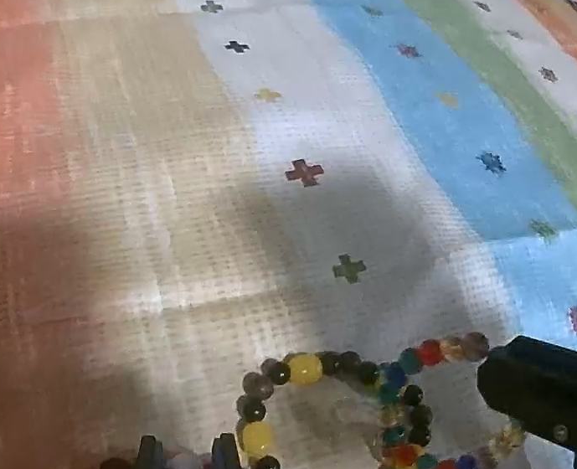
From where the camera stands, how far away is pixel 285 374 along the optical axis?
0.669ft

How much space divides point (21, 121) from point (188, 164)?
94 mm

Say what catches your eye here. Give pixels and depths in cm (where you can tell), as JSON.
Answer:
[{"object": "yellow-beaded bracelet", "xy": [291, 438]}, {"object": "multicoloured bracelet", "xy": [420, 414]}, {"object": "striped cloth", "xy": [94, 128], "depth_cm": 25.4}]

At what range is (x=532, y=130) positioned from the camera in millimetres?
373

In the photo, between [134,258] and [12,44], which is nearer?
[134,258]

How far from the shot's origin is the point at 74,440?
6.47 inches

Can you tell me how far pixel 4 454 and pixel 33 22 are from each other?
27.7 cm

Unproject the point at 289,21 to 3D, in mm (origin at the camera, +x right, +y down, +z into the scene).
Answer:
(6, -159, 361)

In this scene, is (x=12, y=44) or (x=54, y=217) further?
(x=12, y=44)

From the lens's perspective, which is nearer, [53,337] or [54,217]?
[53,337]

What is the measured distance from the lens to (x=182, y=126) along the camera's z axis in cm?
26.9

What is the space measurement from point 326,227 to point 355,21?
22.0 centimetres

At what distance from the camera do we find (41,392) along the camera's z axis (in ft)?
0.560

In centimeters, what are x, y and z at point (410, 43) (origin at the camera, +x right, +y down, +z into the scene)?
(10.3, -15.6, 39.2)

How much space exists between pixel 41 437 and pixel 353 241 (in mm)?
167

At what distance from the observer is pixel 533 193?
322mm

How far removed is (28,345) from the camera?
18.0 cm

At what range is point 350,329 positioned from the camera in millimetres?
225
